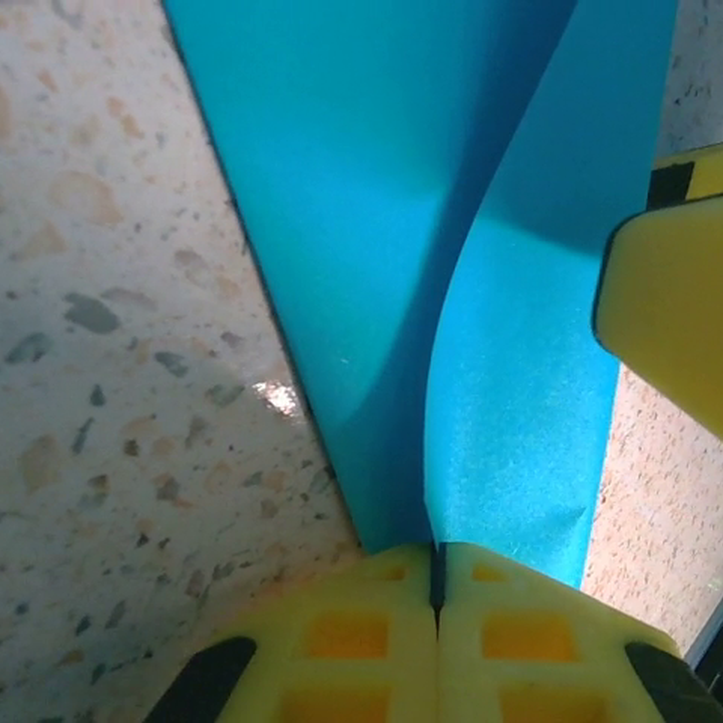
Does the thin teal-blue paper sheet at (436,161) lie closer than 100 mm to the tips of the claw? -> yes
